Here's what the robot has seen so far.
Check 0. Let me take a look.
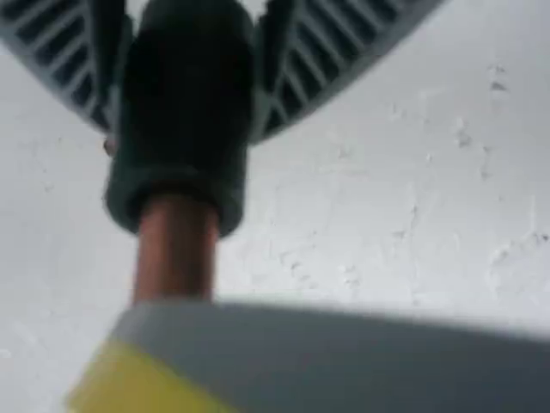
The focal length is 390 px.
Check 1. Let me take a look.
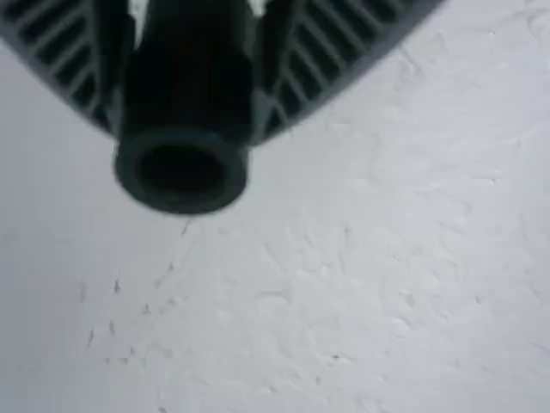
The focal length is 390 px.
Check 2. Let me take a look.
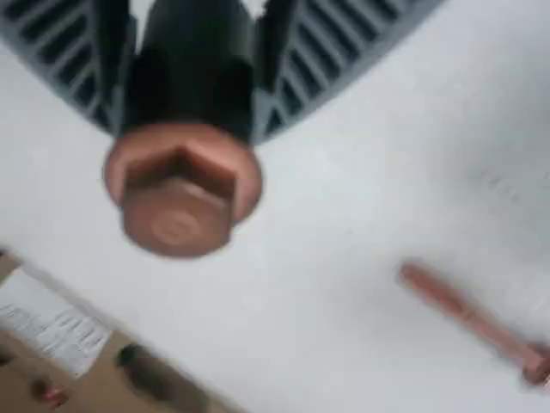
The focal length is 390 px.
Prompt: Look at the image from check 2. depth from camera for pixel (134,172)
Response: 6.7 centimeters

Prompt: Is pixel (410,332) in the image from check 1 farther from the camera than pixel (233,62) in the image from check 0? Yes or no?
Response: Yes

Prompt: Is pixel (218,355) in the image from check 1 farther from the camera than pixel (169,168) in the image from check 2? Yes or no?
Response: Yes

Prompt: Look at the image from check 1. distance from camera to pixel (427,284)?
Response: 22.2 centimeters

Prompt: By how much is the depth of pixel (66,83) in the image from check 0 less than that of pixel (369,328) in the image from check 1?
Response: 15.9 centimeters

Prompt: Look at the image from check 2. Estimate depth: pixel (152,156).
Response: 6.6 centimeters

